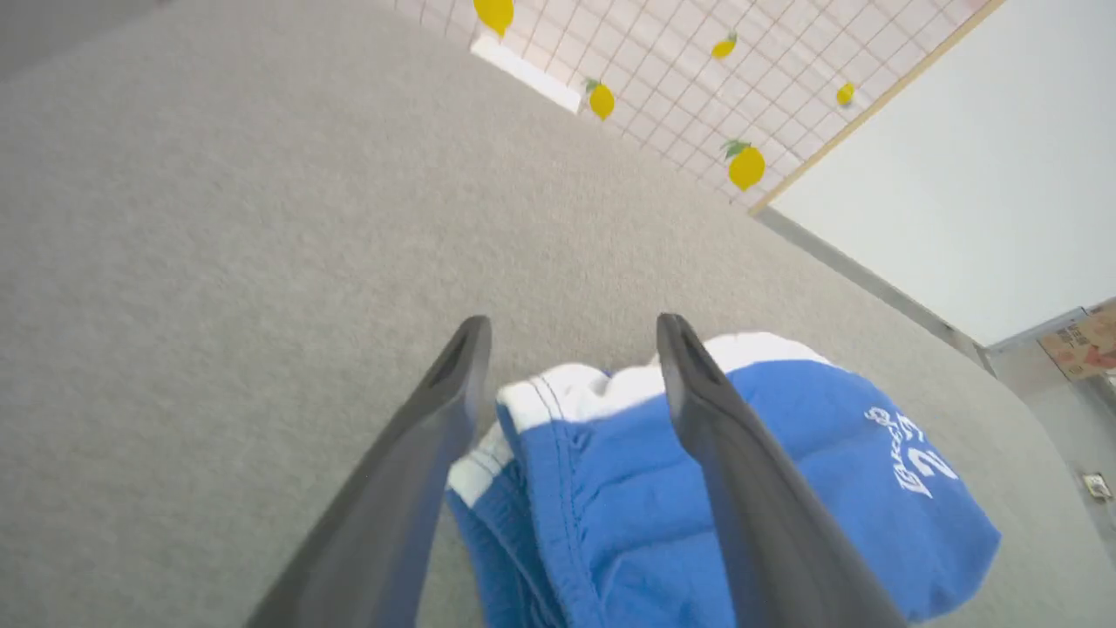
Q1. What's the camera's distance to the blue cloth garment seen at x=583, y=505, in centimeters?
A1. About 15.3 centimeters.

